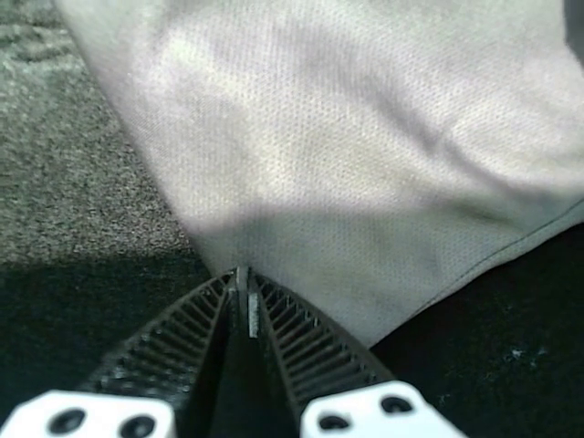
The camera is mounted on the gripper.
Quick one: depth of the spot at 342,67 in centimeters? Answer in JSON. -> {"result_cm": 12.5}
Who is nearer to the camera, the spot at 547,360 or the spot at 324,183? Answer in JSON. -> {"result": "spot at 324,183"}
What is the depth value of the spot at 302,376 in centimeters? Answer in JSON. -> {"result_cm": 8.5}
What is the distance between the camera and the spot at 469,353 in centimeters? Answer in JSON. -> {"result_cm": 15.1}
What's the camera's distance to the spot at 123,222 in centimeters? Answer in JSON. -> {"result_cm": 14.1}
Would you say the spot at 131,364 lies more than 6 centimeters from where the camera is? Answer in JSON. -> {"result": true}
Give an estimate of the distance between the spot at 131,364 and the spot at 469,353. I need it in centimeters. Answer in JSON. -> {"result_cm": 12.0}
